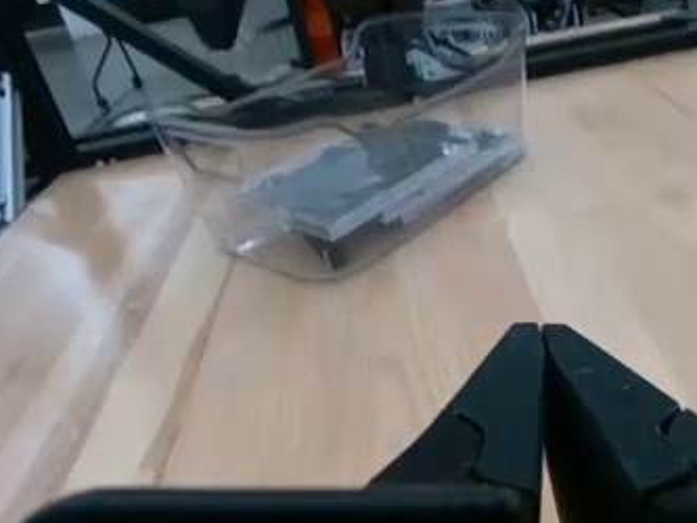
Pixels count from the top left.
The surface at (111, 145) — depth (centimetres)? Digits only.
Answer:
76.1
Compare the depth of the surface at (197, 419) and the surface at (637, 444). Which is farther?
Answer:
surface at (197, 419)
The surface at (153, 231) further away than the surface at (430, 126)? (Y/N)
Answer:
Y
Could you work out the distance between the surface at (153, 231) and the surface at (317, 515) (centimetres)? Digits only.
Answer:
56.9
